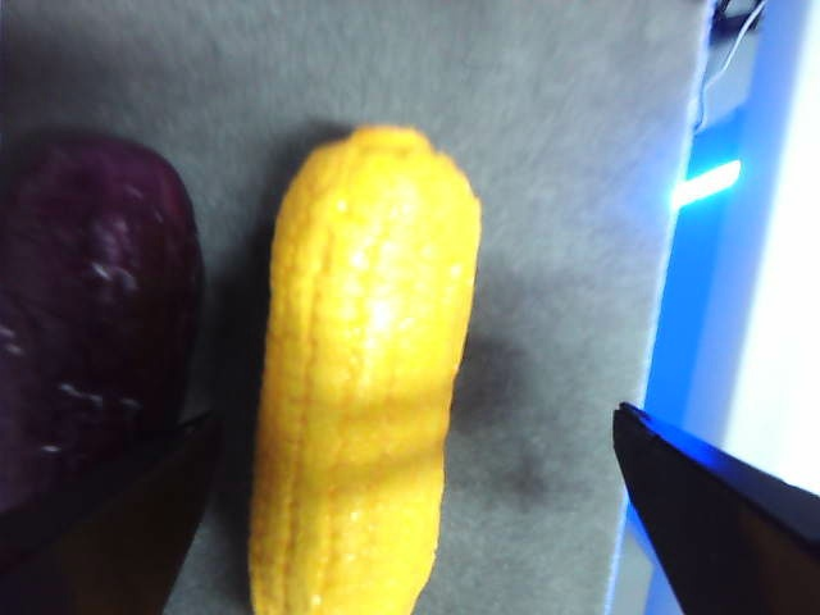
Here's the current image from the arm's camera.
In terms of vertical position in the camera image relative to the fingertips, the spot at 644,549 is further down.
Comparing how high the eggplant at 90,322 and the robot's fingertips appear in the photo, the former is higher.
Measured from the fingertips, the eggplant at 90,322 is 7 centimeters away.
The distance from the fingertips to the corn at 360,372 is 3 centimeters.
